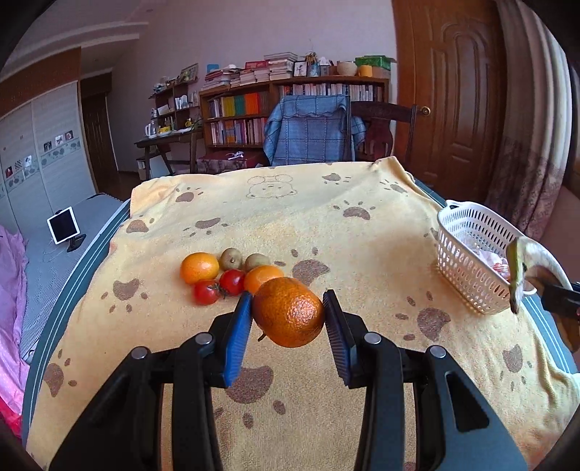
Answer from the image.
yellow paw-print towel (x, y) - (290, 217)
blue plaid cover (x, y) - (311, 126)
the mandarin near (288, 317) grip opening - 3.9 centimeters
